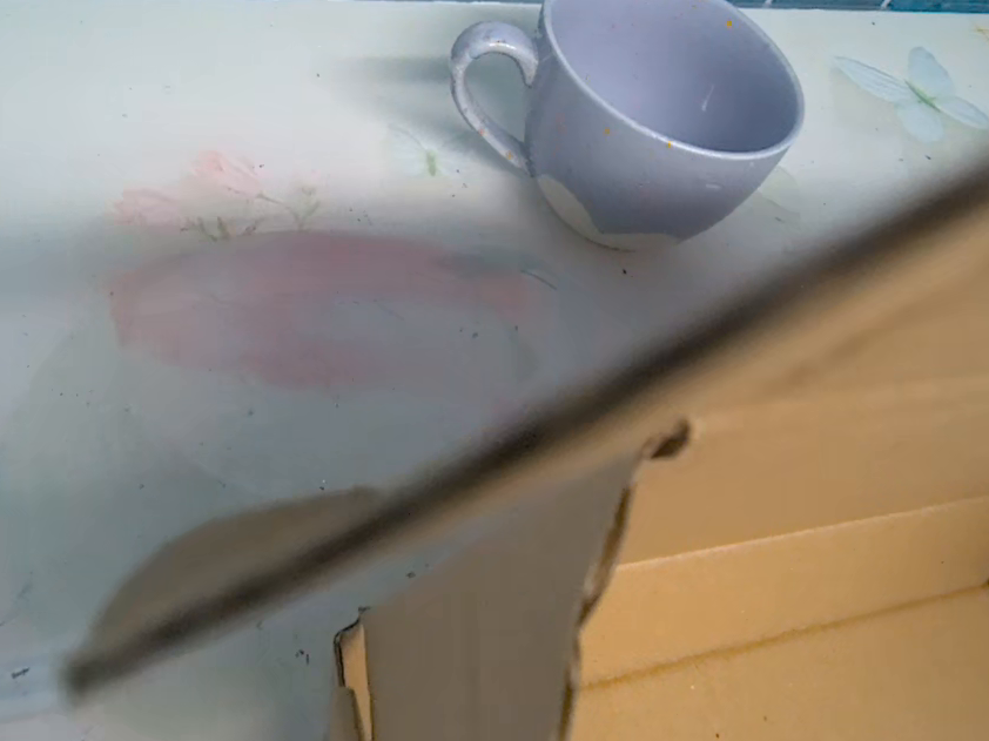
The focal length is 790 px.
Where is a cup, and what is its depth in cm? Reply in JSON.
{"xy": [663, 92], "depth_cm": 38.7}
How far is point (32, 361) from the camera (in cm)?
26.6
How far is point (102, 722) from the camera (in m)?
0.216
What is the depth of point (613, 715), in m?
0.244
